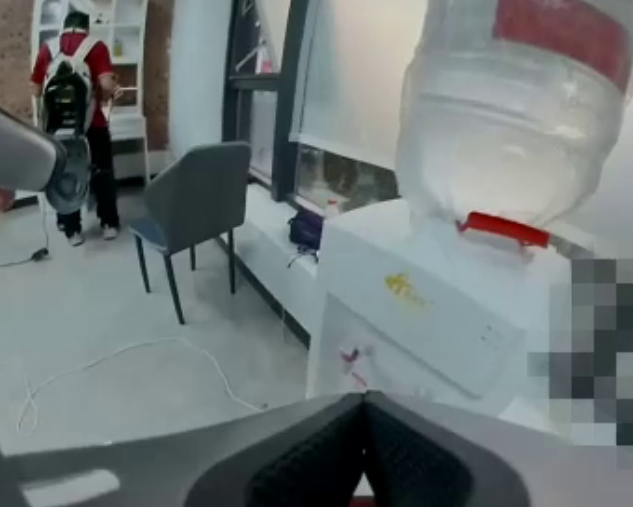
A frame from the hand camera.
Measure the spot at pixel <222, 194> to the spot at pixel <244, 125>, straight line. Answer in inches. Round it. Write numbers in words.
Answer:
fifty inches
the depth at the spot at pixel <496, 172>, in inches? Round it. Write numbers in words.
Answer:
nine inches
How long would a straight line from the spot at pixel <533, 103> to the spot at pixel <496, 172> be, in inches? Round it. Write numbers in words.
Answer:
three inches
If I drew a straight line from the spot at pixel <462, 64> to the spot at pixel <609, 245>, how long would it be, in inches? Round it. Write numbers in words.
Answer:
twenty-eight inches
